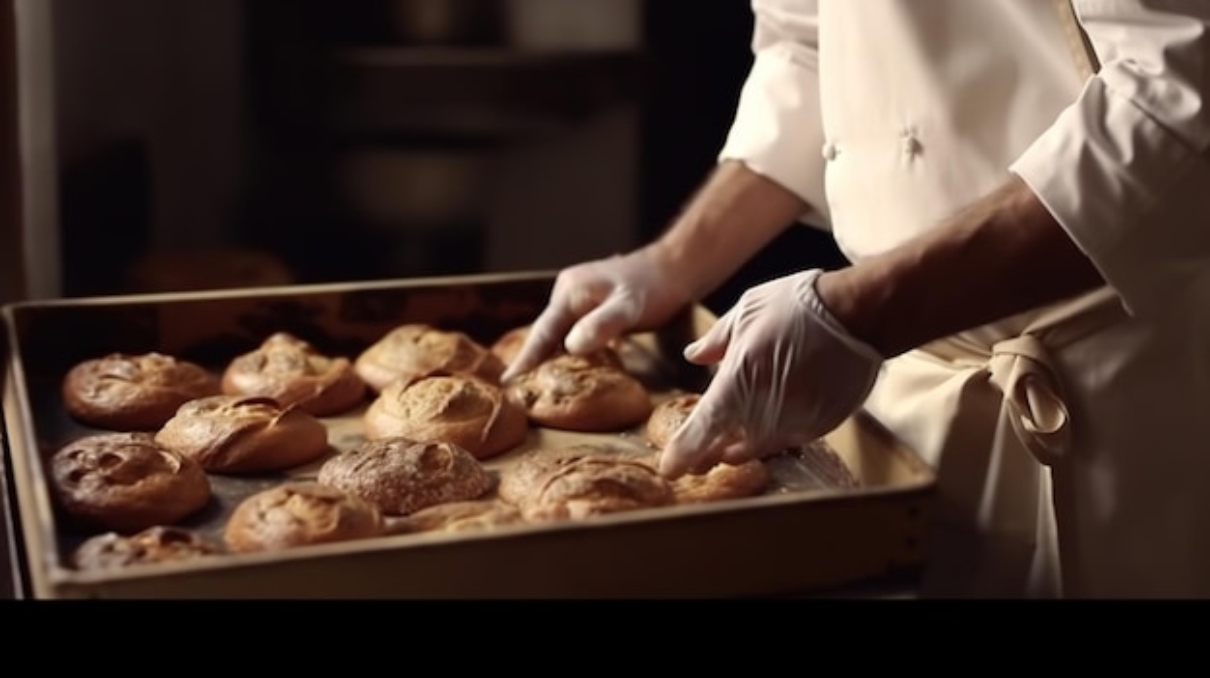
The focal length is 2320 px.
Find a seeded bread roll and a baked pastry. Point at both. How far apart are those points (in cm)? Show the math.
Seeded bread roll: pixel (244, 435), depth ~ 161.1 cm
Baked pastry: pixel (406, 474), depth ~ 154.1 cm
Difference in the image plane ~ 12.1 cm
Depth difference = 161.1 - 154.1 = 7.0 cm
Distance = sqrt(difference in the image plane**2 + depth difference**2) = sqrt(12.1**2 + 7.0**2) = 14.0 cm
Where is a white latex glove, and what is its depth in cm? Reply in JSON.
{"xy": [770, 377], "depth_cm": 151.2}
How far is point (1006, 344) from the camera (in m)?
1.570
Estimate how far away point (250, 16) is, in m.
1.999
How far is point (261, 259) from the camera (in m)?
2.058
